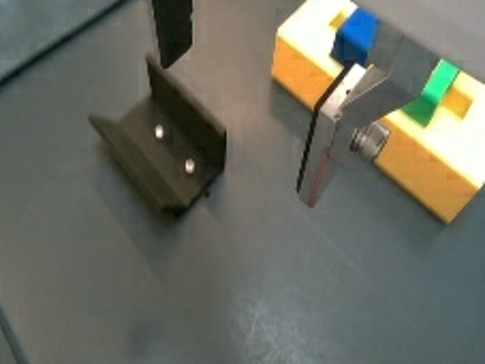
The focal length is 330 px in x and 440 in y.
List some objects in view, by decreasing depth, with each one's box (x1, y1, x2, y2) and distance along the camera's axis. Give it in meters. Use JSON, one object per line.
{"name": "black metal bracket", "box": [90, 56, 226, 214], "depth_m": 0.369}
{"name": "blue block", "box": [331, 9, 378, 66], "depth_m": 0.333}
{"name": "green block", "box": [402, 60, 459, 126], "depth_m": 0.312}

